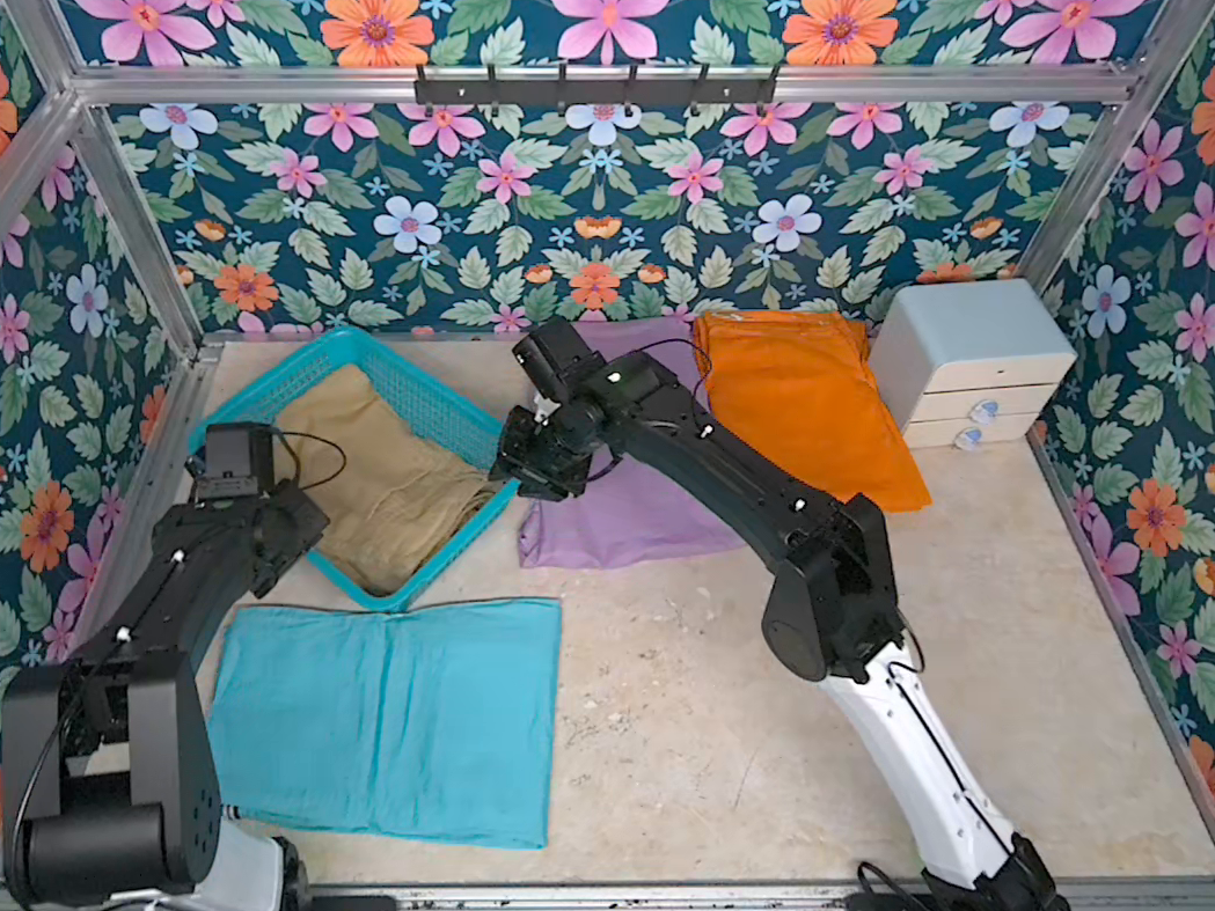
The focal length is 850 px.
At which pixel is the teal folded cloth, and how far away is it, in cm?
(436, 721), 86.2 cm
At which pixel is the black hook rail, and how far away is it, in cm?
(562, 92), 94.0 cm
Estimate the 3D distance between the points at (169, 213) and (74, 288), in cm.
16.7
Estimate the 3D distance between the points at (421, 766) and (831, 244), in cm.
83.5
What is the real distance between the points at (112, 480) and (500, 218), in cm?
60.5
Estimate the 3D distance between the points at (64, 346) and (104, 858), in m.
0.710
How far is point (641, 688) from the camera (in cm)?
90.5
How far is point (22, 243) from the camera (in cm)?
90.7
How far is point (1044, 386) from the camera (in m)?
1.031
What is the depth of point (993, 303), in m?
1.050
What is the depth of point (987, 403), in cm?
103.6
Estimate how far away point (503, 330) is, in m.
1.262
